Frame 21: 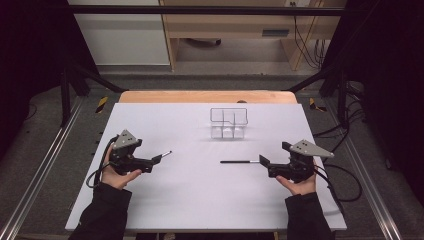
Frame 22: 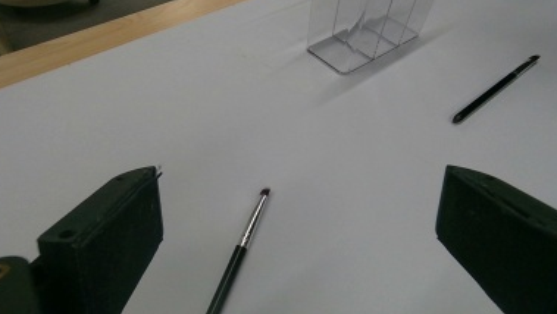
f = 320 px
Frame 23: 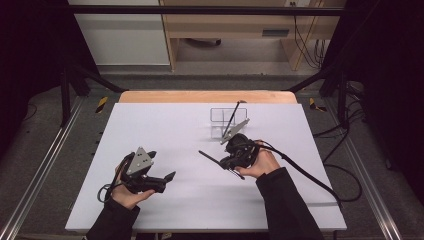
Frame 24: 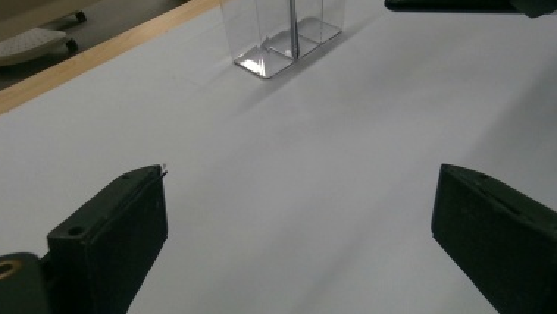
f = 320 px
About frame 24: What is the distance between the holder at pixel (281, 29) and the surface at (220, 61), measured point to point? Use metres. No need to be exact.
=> 0.09
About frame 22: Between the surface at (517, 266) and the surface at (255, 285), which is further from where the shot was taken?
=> surface at (255, 285)
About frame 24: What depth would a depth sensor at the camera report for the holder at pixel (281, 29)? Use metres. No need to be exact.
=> 0.30
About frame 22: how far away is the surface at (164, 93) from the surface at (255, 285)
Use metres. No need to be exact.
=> 0.20
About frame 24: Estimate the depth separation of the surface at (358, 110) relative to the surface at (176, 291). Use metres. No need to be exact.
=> 0.09
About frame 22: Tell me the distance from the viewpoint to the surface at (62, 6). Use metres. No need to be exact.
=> 1.52
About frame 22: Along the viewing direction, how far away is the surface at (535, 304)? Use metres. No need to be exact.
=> 0.07
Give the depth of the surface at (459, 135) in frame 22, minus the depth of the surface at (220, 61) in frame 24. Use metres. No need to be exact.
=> -0.08
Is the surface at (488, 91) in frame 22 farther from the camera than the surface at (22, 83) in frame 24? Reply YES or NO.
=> NO
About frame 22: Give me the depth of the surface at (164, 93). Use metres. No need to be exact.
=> 0.30
